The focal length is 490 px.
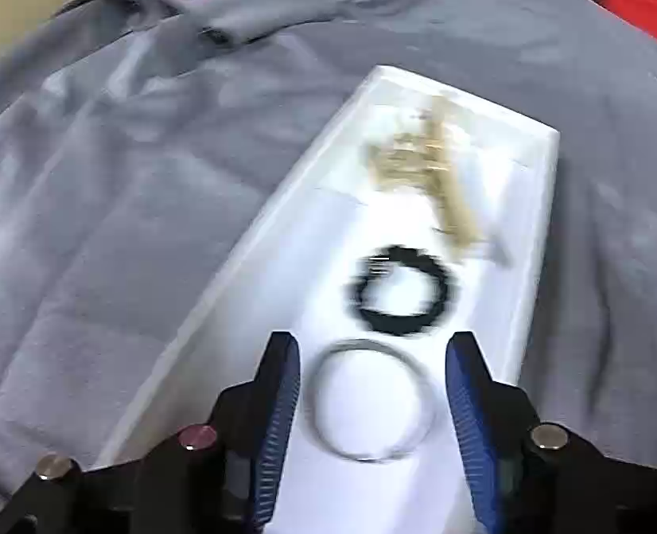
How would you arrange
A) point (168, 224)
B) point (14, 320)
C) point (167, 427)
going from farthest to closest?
point (168, 224), point (14, 320), point (167, 427)

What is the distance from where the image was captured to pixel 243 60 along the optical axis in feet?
1.41

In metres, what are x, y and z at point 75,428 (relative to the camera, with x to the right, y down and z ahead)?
(-0.129, 0.084, 0.215)

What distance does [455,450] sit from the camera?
0.21m

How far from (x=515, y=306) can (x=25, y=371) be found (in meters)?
0.26

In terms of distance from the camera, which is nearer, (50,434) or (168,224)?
(50,434)

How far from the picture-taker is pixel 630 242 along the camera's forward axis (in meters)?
0.33

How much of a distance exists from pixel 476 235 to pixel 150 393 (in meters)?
0.18

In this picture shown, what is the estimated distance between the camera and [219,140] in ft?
1.12

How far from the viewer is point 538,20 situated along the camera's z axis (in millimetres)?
550

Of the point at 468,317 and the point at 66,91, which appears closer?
the point at 468,317

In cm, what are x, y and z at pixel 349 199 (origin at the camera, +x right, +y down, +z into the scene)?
(1.3, -4.2, 30.4)

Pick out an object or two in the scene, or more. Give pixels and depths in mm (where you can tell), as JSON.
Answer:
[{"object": "white tray", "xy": [536, 232], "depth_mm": 254}, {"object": "black scrunchie", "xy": [402, 290], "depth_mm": 265}, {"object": "silver bangle", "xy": [371, 401]}]

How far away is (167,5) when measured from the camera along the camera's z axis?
0.42 meters

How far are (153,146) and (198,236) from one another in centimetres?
9.2

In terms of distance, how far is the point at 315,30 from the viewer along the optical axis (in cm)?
47.8

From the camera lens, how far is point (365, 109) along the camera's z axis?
32.1 cm

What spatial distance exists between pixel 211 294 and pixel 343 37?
0.37 m
